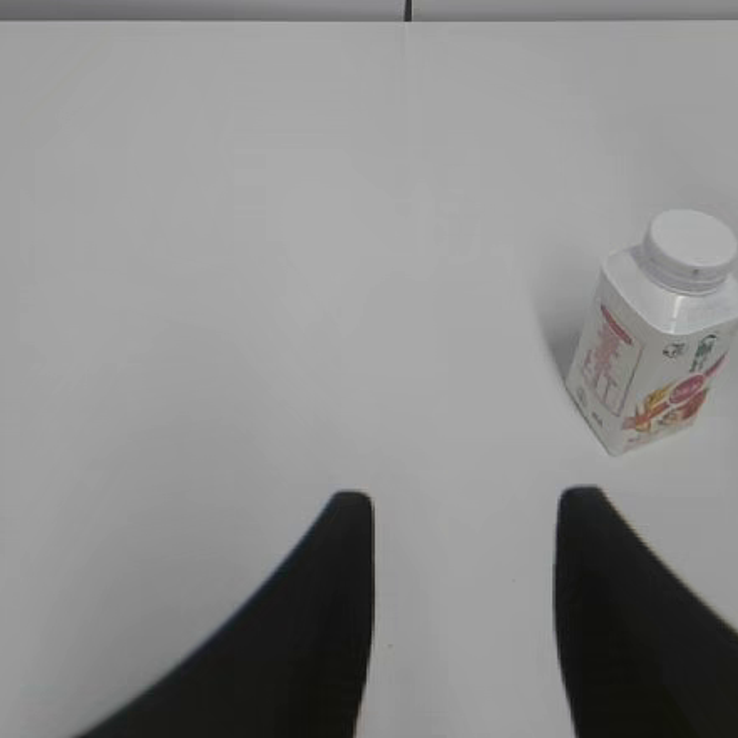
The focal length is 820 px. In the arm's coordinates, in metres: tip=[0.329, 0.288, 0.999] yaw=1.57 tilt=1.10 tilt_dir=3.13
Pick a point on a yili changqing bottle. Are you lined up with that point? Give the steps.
Yili changqing bottle: at (656, 343)
Where the gripper would land, going straight down: below the image
Offset right in the image ≈ 0.094 m
Offset up in the image ≈ 0.181 m
Image right, in the arm's axes = (cos(yaw), sin(yaw)) = (cos(1.57), sin(1.57)) = (0.001, 1.000)
Image up, in the arm's axes = (-sin(yaw), cos(yaw)) = (-1.000, 0.001)
Move = offset right × image right + offset up × image up = 0.094 × (0.001, 1.000) + 0.181 × (-1.000, 0.001) = (-0.181, 0.094) m
Goal = tip + move = (0.329, 0.288) + (-0.181, 0.094) = (0.148, 0.382) m
Distance to move = √((-0.181)² + 0.094²) = 0.204 m
Lined up (within 0.02 m)? 0.204 ≥ 0.02, so no
